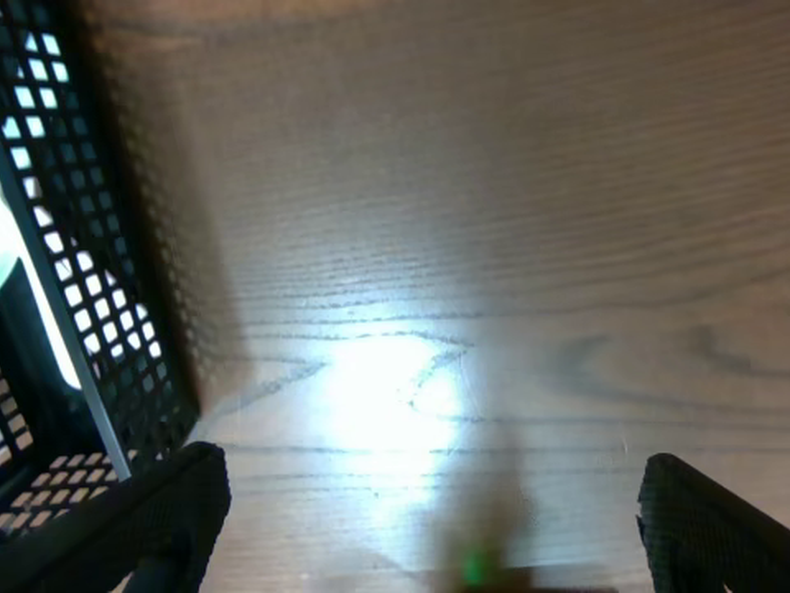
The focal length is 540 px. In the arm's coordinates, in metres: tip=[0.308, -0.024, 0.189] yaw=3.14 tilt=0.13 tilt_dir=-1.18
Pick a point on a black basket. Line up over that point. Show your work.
Black basket: at (23, 442)
Spot straight below the gripper: (451, 245)
Error right in the picture ~ -0.260 m
Error up in the picture ~ -0.122 m
Picture right, in the arm's axes = (cos(yaw), sin(yaw)) = (cos(3.14), sin(3.14)) = (-1.000, 0.002)
Picture up, in the arm's axes = (-sin(yaw), cos(yaw)) = (-0.002, -1.000)
Move = error right * picture right + error up * picture up = -0.260 * (-1.000, 0.002) + (-0.122) * (-0.002, -1.000) = (0.260, 0.121) m
New position = tip + move = (0.308, -0.024) + (0.260, 0.121) = (0.568, 0.097) m
Length of the move = sqrt(0.260**2 + 0.121**2) = 0.287 m
Already lined up (within 0.02 m)? 0.287 >= 0.02, so no
